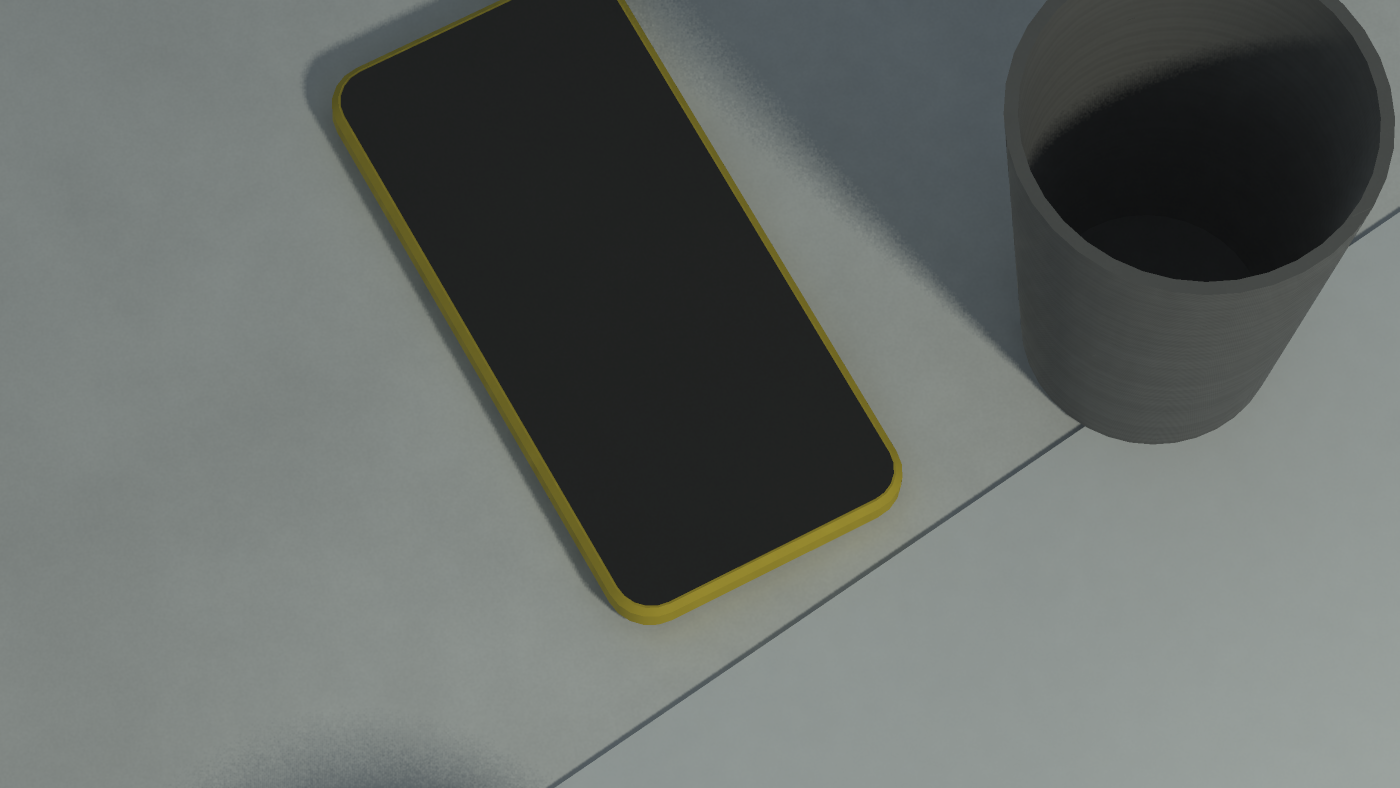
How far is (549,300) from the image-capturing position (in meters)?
1.441

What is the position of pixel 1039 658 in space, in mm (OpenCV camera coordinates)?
(75, 58, 1419)

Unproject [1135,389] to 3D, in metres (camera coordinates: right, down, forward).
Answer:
(0.095, -0.001, 1.403)

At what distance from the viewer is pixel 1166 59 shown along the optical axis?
1.402m

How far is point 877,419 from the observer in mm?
1435

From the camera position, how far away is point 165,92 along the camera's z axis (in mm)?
1468

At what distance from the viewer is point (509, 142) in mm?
1457

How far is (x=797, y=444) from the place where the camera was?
1430 mm

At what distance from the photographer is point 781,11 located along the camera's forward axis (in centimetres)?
148.1

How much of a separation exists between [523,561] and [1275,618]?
0.547 ft

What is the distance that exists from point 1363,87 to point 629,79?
186 mm

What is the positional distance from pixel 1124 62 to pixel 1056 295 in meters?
0.058

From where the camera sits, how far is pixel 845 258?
1.457 m

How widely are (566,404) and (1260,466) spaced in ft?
0.510

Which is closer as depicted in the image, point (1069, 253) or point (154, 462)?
point (1069, 253)

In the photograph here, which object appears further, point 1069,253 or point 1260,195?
point 1260,195
